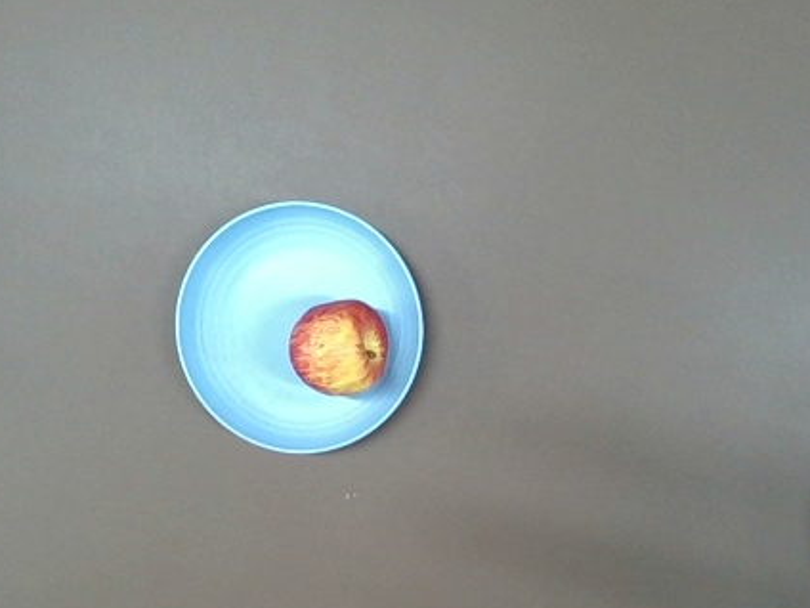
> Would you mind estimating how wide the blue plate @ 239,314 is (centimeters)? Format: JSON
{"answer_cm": 20.1}
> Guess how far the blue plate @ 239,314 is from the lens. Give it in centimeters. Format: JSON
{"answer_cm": 60.8}
